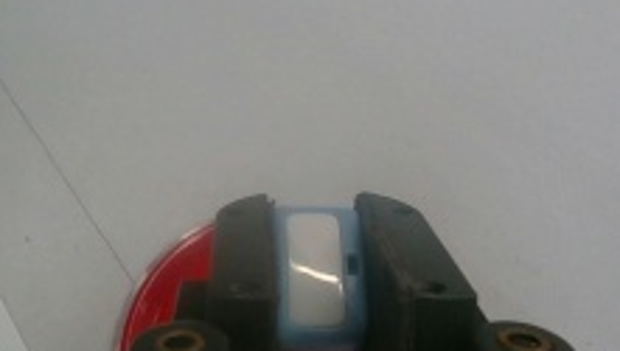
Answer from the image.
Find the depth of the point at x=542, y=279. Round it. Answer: 7 inches.
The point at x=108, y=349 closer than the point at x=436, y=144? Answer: Yes.
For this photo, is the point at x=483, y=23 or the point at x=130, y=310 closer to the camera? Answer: The point at x=130, y=310.
